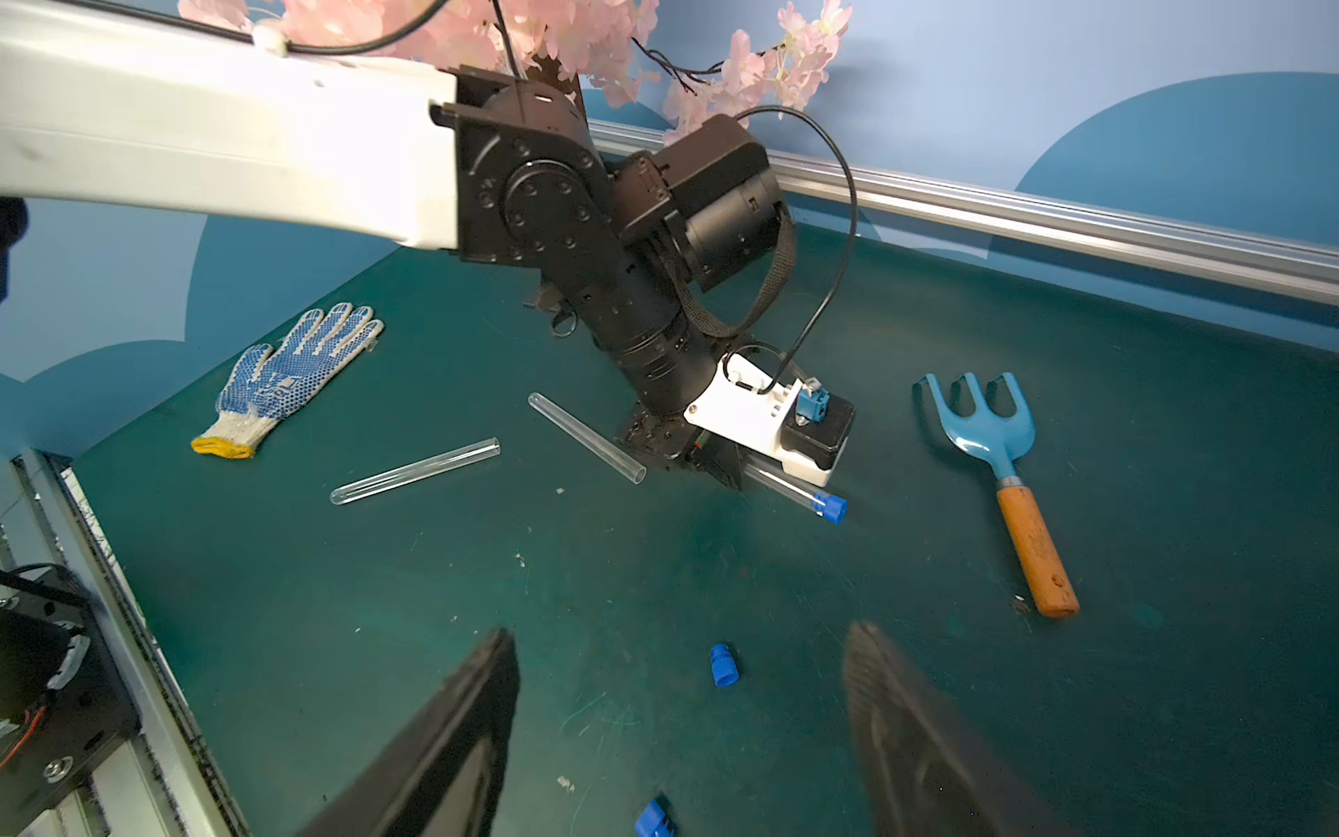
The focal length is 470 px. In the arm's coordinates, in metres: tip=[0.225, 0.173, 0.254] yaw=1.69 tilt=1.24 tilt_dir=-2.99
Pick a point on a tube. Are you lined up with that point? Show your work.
Tube: pixel (551, 411)
Spot straight below the gripper: (716, 803)
Offset right in the image ≈ -0.149 m
Offset up in the image ≈ 0.288 m
Image right, in the arm's axes = (cos(yaw), sin(yaw)) = (cos(1.69), sin(1.69)) = (-0.119, 0.993)
Image up, in the arm's axes = (-sin(yaw), cos(yaw)) = (-0.993, -0.119)
Move = offset right × image right + offset up × image up = -0.149 × (-0.119, 0.993) + 0.288 × (-0.993, -0.119) = (-0.268, -0.182) m
Target = tip + move = (0.225, 0.173) + (-0.268, -0.182) = (-0.043, -0.009) m
Length of the move = √((-0.268)² + (-0.182)²) = 0.324 m
Lined up (within 0.02 m)? 0.324 ≥ 0.02, so no
